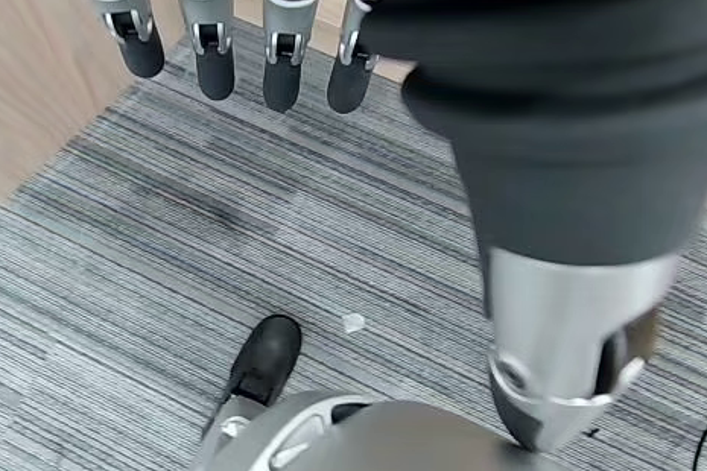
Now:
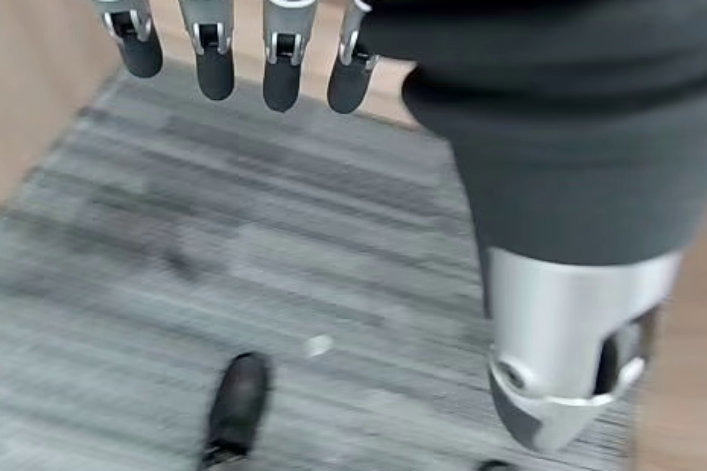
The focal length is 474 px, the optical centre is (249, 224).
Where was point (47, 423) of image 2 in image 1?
[87, 340]
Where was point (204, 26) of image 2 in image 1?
on the gripper
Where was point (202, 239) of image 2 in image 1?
[256, 200]
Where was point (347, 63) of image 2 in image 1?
on the gripper
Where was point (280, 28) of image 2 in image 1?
on the gripper
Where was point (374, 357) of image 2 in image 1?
[406, 345]
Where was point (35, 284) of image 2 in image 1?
[97, 215]
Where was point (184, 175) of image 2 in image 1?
[249, 136]
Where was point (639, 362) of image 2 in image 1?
on the gripper
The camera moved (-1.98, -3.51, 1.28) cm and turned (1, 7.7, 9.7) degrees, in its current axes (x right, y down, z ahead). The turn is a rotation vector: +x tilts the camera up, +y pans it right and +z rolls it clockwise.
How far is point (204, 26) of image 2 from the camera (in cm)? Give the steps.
Same point in image 1: it moves with the camera, so can't triangulate
Estimated depth: about 15.8 cm
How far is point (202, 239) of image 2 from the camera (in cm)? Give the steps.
Same point in image 1: (256, 200)
Lens distortion: small
With the camera's turn undone = (256, 200) rotated by (-1, -7.7, -9.7) degrees = (189, 213)
Disparity in y = 213 - 239 = -26 px
Pixels from centre = 213 - 224 = -11 px
Depth = (focal length * move down - pixels from centre * move ahead) / disparity = (474 * (-3.51) - (-11) * 1.28) / (-26) = (-1663.74 - (-14.08)) / (-26) = -1649.66 / (-26) = 63.4 cm
